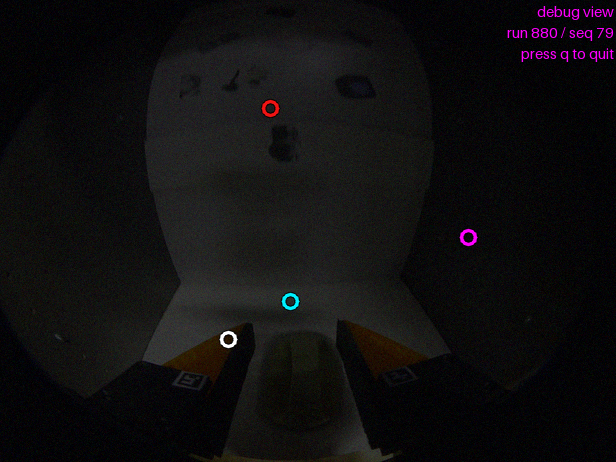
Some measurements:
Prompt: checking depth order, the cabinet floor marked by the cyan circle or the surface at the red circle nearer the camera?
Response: The surface at the red circle.

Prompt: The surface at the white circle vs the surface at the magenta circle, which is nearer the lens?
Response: The surface at the white circle.

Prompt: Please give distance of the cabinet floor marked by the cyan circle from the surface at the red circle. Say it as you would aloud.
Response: Twenty-six centimetres.

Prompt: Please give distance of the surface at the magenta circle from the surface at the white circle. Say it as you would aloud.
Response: Twenty-four centimetres.

